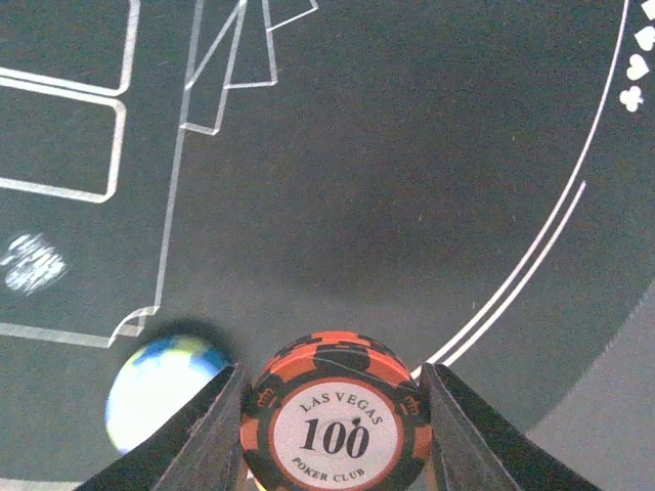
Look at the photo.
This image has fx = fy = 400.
the black mat at (409, 153) depth - 143 millimetres
the spot at (385, 285) distance from lens - 147 millimetres
direct distance the spot at (385, 285)–the black mat at (409, 153) - 48 millimetres
the spot at (95, 423) range from camera - 143 millimetres
point-to-point distance the spot at (95, 423)–the spot at (131, 362) - 34 millimetres
